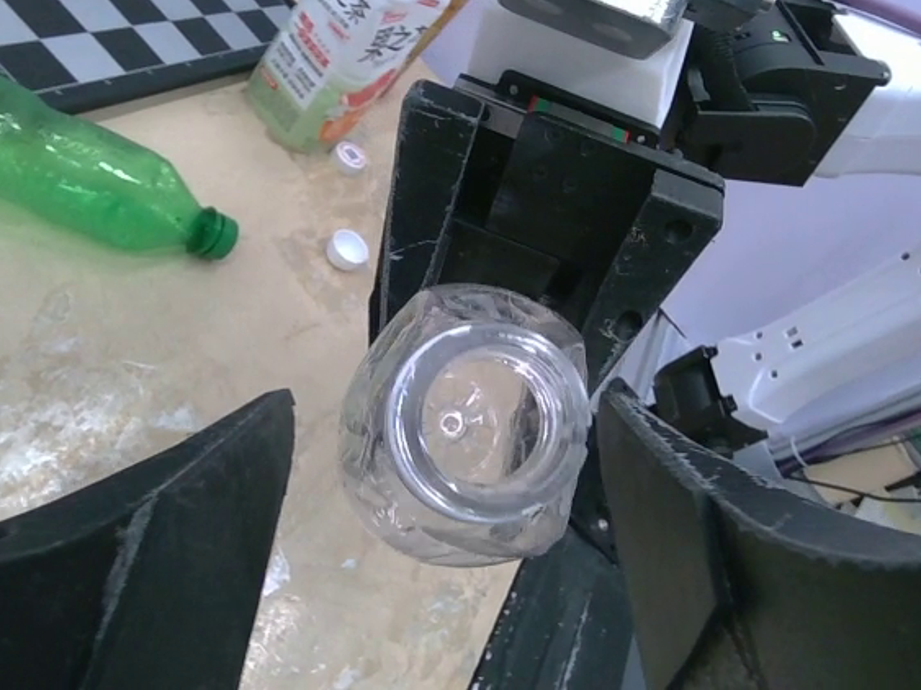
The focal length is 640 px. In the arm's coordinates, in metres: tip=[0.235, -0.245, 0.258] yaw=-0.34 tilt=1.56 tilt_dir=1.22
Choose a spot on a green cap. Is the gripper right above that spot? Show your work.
Green cap: at (215, 232)
Going straight down, the gripper lands at: (133, 630)
Error right in the picture ≈ -0.033 m (as if seen from straight overhead; perspective puts the point's pixel right of the landing spot)
Error up in the picture ≈ 0.222 m
Picture right, in the arm's axes = (cos(yaw), sin(yaw)) = (cos(-0.34), sin(-0.34)) = (0.943, -0.333)
Picture up, in the arm's axes = (-sin(yaw), cos(yaw)) = (0.333, 0.943)
Move = error right × picture right + error up × picture up = -0.033 × (0.943, -0.333) + 0.222 × (0.333, 0.943) = (0.043, 0.220) m
Goal = tip + move = (0.235, -0.245) + (0.043, 0.220) = (0.278, -0.025) m
Length of the move = √(0.043² + 0.220²) = 0.224 m
Lined up (within 0.02 m)? 0.224 ≥ 0.02, so no
